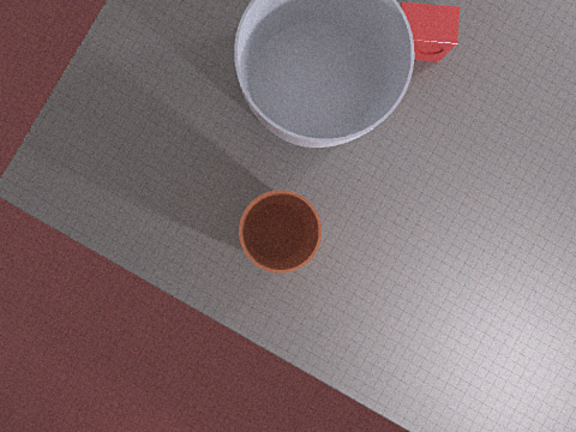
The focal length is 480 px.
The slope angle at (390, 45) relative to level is 83°.
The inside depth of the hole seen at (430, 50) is 0.4 centimeters.
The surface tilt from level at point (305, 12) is 79°.
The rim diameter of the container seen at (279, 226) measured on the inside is 9.7 centimeters.
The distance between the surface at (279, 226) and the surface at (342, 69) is 26.8 centimeters.
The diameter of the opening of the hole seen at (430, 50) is 3.7 centimeters.
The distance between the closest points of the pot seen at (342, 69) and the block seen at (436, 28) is 0.8 centimeters.
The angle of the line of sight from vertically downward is 4°.
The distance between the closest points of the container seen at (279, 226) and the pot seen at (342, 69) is 7.2 centimeters.
